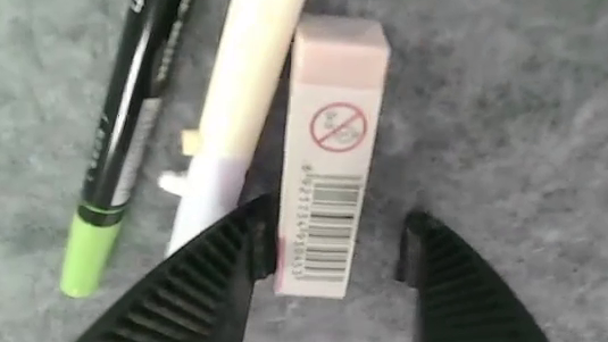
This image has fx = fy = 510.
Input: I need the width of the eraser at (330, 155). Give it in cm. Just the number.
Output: 1.6
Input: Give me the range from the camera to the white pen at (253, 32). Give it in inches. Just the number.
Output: 3.6
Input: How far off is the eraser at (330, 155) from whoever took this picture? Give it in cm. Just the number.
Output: 9.2
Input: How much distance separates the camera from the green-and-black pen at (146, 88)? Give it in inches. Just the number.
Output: 3.8
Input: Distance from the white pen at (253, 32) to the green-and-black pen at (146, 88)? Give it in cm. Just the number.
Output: 2.4
